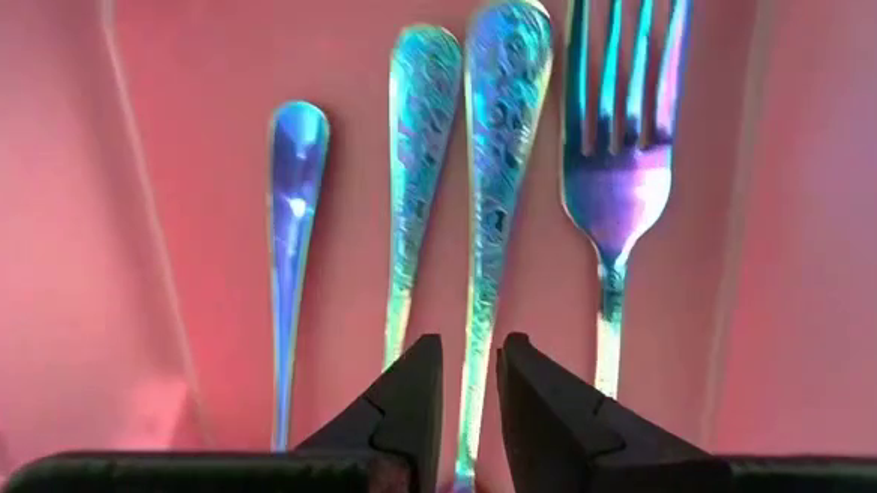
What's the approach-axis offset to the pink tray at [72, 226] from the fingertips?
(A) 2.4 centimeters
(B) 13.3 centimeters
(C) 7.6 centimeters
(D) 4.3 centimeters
D
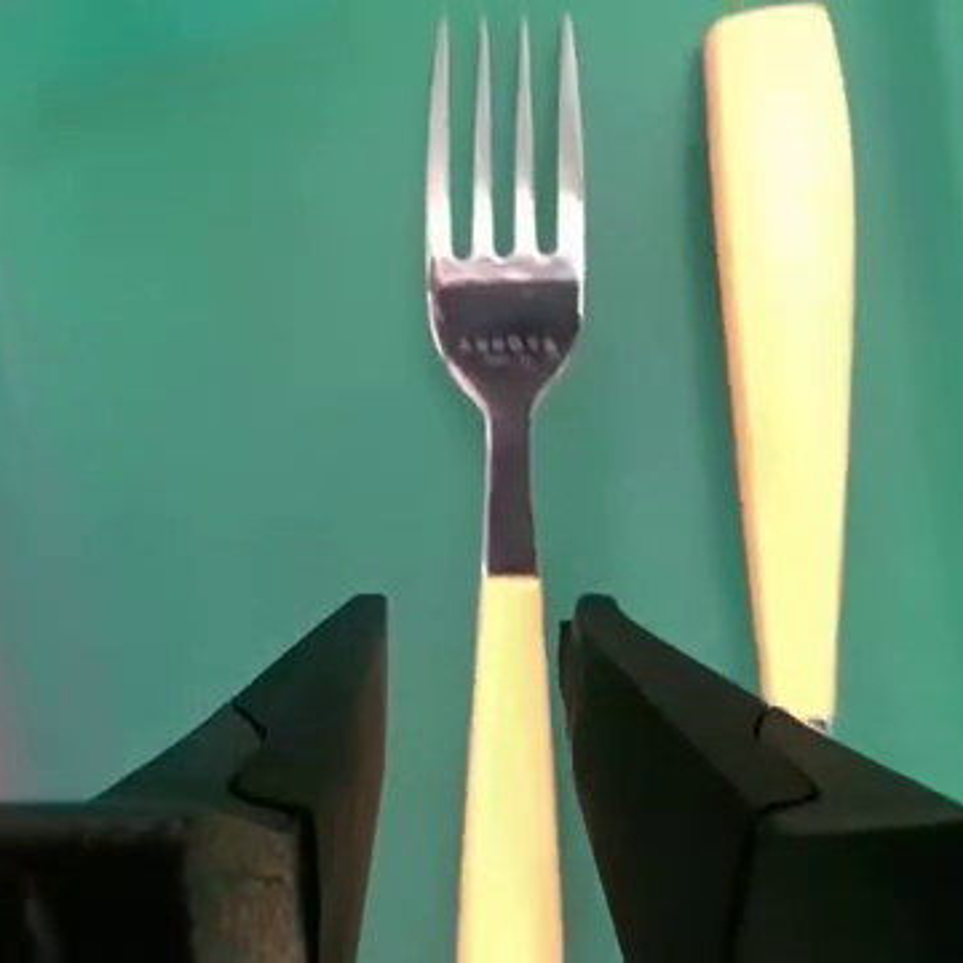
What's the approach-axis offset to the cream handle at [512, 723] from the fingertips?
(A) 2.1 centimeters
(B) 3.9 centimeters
A
